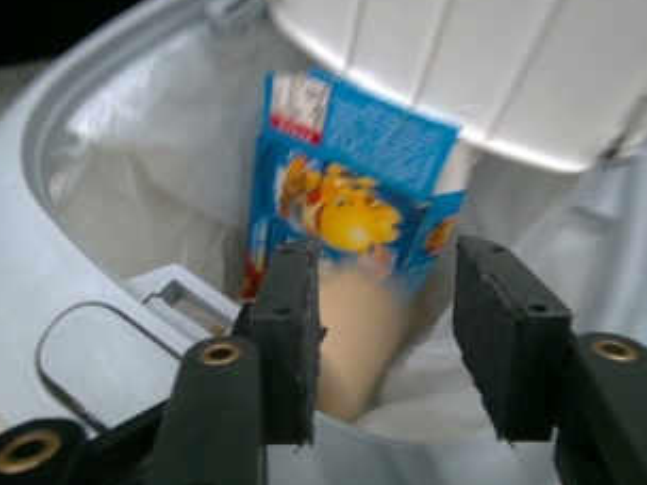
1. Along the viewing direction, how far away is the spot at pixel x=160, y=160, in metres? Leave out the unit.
0.185
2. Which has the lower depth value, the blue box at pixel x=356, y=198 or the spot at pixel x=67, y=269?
spot at pixel x=67, y=269
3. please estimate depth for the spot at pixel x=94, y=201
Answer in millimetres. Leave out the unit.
164
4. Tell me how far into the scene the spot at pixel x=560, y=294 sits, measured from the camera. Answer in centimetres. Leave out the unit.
14.2
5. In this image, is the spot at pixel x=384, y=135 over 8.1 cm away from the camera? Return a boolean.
true
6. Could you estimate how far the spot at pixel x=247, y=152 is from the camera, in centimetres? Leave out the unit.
23.4
